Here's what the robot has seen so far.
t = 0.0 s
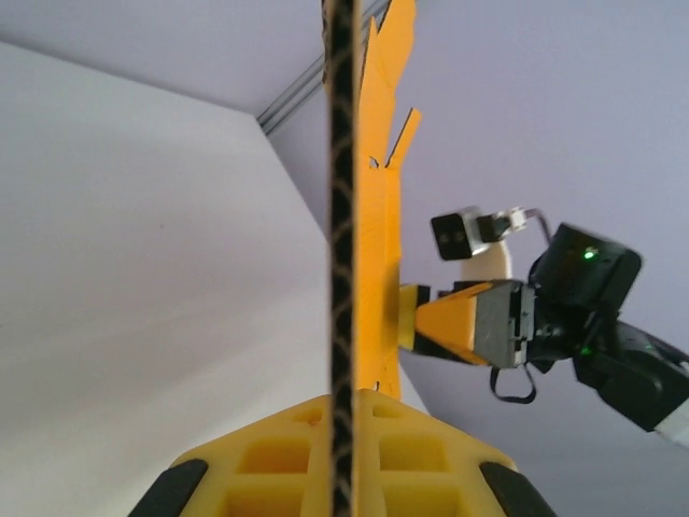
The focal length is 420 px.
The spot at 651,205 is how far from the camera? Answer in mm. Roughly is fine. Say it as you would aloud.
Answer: Six hundred twenty-one millimetres
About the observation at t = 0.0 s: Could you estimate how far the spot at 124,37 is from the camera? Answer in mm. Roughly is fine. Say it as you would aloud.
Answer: Five hundred twenty-seven millimetres
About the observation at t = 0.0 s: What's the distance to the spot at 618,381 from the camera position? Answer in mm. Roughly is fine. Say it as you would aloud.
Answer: Three hundred twenty millimetres
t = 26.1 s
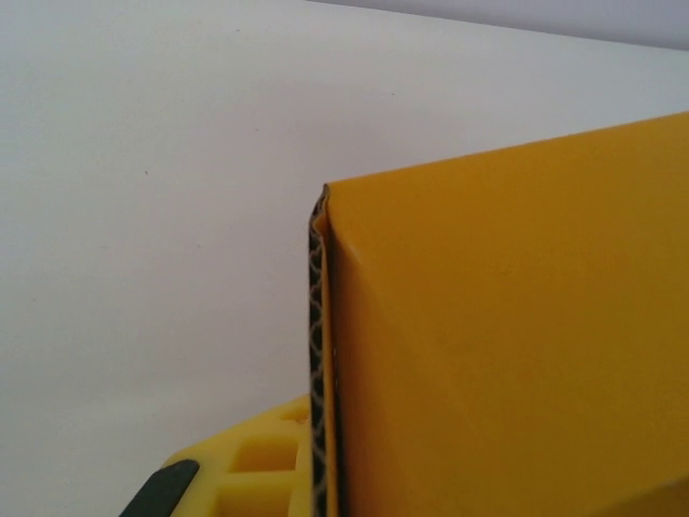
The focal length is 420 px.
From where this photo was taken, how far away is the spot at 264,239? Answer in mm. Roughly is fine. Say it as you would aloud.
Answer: Two hundred fifty-four millimetres
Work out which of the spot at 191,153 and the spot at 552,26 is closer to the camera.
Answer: The spot at 191,153
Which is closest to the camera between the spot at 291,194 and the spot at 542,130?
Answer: The spot at 291,194
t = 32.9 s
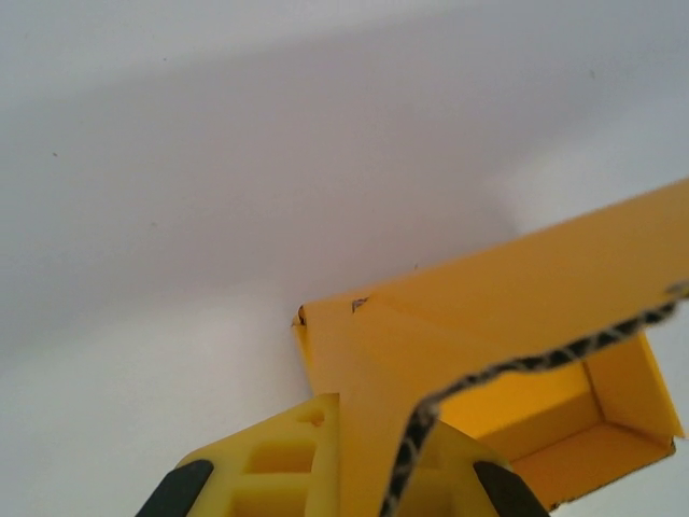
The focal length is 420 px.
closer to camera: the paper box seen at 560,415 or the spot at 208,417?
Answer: The spot at 208,417
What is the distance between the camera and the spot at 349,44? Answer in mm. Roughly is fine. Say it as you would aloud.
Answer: Two hundred sixty-five millimetres
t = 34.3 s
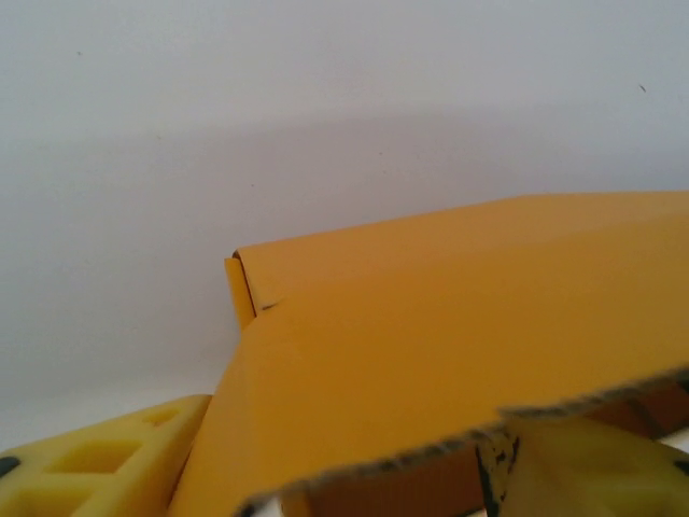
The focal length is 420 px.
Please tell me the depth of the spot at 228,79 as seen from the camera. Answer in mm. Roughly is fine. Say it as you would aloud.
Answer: Two hundred twenty-one millimetres
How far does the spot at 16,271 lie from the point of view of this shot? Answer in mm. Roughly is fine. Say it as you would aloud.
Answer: One hundred seventy-five millimetres
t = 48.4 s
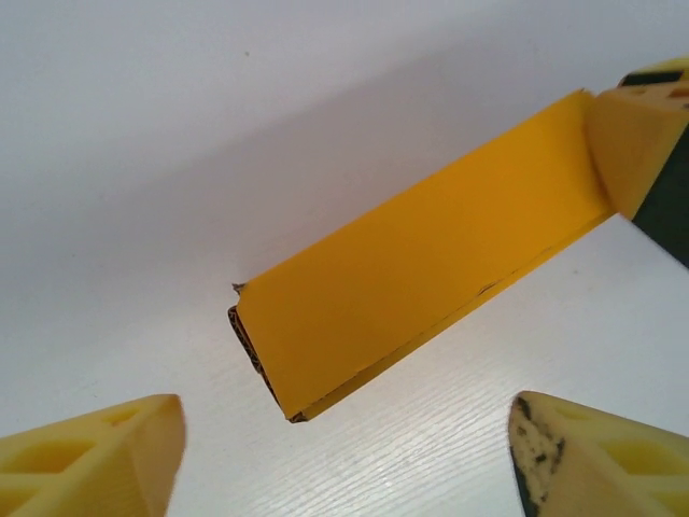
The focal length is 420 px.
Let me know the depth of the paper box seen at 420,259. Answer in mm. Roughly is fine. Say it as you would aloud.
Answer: One hundred forty-seven millimetres
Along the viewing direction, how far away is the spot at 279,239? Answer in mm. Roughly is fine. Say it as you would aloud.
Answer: Two hundred thirty-two millimetres
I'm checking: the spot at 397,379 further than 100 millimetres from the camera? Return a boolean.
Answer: True
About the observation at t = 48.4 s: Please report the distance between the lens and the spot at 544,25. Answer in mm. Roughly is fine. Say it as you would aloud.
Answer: Two hundred sixty-seven millimetres
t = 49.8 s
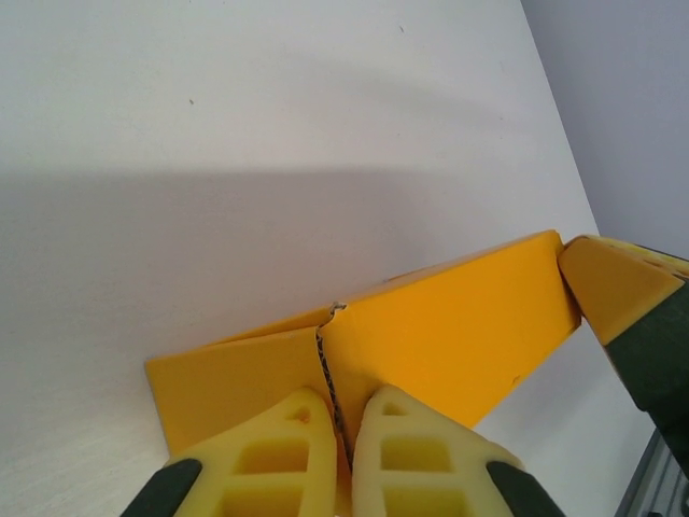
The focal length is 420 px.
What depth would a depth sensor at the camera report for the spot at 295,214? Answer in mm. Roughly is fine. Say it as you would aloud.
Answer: Two hundred twenty-six millimetres
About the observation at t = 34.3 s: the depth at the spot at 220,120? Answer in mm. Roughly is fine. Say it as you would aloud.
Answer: Two hundred thirteen millimetres
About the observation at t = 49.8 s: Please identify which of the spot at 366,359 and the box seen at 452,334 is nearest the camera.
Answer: The spot at 366,359
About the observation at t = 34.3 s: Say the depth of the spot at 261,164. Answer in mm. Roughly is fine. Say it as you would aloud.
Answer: Two hundred eleven millimetres
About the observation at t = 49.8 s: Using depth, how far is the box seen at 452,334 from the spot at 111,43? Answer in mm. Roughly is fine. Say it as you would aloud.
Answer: One hundred eighty-four millimetres
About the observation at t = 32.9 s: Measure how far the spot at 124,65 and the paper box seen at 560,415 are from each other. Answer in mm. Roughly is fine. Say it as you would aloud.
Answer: Three hundred four millimetres
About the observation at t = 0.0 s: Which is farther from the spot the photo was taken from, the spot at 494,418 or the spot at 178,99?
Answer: The spot at 494,418
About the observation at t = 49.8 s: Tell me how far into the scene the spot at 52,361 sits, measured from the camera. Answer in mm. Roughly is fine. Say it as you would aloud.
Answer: One hundred thirty-eight millimetres
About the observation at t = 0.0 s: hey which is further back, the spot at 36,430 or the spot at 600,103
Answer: The spot at 600,103
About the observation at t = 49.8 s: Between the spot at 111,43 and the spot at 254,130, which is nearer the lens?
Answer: The spot at 111,43
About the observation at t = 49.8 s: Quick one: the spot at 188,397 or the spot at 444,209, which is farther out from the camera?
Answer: The spot at 444,209
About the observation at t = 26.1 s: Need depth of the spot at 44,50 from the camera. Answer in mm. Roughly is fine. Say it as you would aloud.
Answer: Two hundred eighty-one millimetres
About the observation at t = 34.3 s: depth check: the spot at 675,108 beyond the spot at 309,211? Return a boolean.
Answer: True
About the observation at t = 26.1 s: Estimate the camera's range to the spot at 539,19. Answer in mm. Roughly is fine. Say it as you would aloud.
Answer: Four hundred twenty-one millimetres
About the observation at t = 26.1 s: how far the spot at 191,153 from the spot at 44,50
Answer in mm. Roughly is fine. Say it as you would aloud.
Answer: One hundred twenty-six millimetres
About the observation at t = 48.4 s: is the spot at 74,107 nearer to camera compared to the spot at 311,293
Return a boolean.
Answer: False
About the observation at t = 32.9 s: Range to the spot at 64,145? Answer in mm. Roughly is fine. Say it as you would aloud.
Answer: Two hundred twelve millimetres
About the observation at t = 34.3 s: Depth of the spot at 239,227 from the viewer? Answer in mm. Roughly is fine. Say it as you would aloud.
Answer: Two hundred millimetres
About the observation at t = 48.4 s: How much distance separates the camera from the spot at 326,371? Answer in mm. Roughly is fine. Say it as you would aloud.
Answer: One hundred forty-two millimetres
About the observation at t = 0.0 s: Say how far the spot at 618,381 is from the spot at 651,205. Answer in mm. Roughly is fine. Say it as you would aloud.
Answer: Four hundred twenty-eight millimetres
